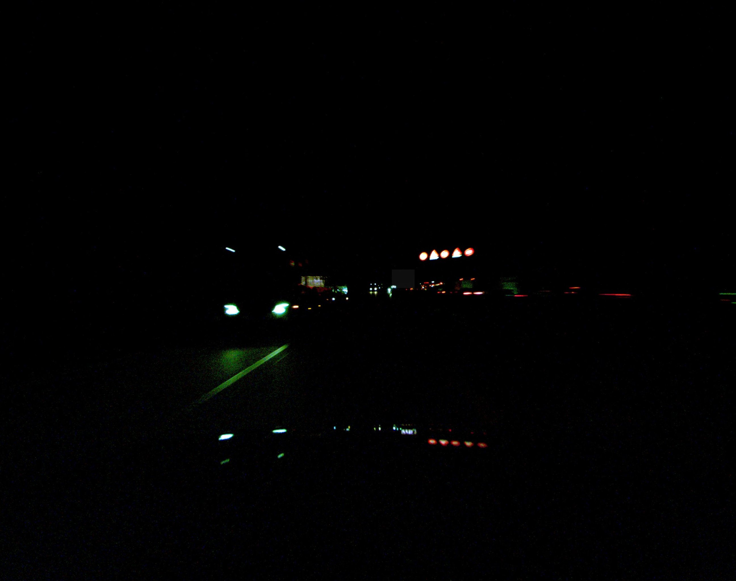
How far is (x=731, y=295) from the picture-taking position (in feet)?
18.3

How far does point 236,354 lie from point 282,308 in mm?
2679

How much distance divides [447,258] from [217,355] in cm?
4104

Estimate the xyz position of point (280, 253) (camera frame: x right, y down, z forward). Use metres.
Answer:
(-3.31, -1.50, 9.67)

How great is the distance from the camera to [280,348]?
767cm

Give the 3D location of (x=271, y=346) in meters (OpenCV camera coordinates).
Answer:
(-3.09, 1.66, 8.11)

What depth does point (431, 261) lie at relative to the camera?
4360 cm

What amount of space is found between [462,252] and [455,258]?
1.45 m

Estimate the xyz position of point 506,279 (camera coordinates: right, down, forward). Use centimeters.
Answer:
(1558, -154, 2933)

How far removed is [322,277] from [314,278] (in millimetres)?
1990

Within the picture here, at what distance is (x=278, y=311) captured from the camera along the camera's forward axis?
31.1 feet

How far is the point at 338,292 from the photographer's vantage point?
2163cm

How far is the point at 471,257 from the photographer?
43.1 metres

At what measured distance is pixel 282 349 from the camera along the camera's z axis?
24.5 feet

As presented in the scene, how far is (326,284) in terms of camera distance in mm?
16658

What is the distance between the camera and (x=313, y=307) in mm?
13095
